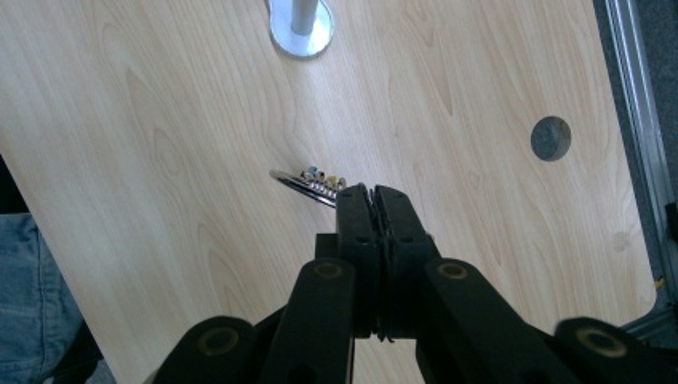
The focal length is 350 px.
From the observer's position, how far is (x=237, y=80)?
0.32 meters

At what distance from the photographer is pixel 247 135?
330mm

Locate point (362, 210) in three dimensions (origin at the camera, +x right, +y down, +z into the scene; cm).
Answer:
(0.7, 0.5, 9.6)

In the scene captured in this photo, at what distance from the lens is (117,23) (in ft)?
0.99

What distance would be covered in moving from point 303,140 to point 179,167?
11.8 cm

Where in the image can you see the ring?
[307,184]

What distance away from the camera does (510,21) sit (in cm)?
35.6

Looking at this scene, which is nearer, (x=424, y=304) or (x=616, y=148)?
(x=424, y=304)

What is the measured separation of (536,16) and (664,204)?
43.91 inches

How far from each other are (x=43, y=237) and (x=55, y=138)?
0.311 feet

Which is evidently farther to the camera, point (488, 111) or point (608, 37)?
point (608, 37)

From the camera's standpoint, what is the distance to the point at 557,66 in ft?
1.21

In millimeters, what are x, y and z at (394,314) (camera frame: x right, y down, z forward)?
(13, 28, 80)

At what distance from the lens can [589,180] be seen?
0.39 meters

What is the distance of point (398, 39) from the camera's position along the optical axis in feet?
1.12

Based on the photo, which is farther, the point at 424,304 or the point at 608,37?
the point at 608,37

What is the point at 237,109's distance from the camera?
0.33 metres

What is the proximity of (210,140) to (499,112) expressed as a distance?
11.63 inches
